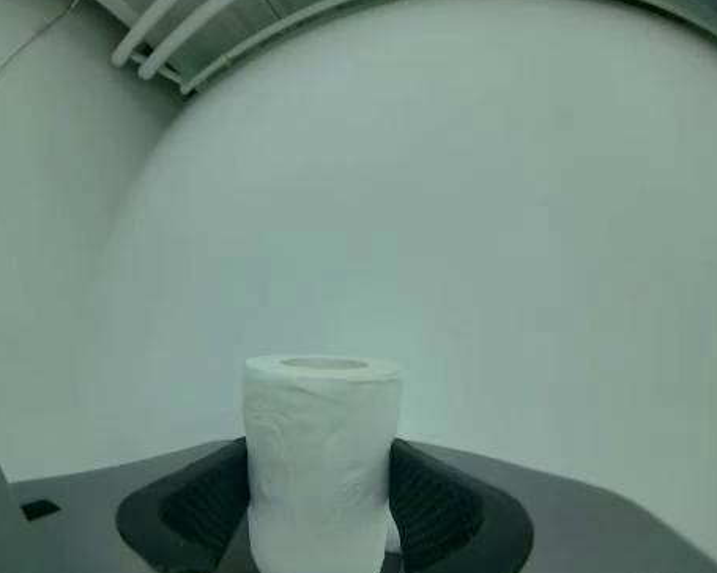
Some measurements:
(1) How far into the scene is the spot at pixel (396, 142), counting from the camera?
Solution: 26.3 centimetres
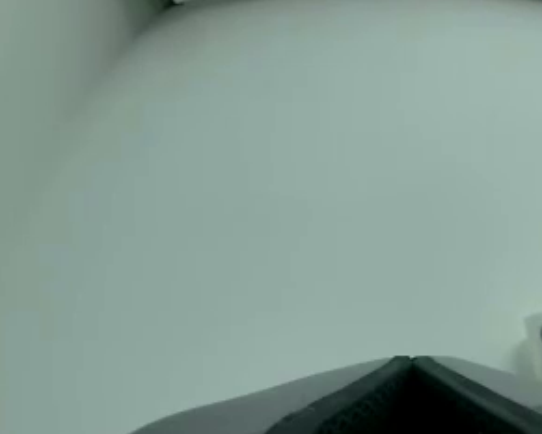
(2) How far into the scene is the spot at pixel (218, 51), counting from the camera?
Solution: 85.7 centimetres
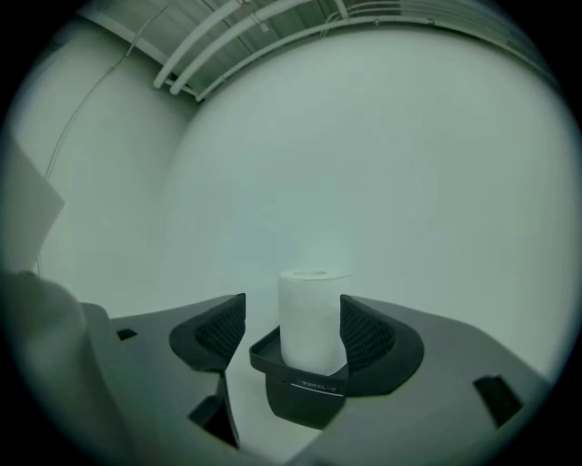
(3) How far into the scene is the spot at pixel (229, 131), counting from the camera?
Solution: 43.6 centimetres
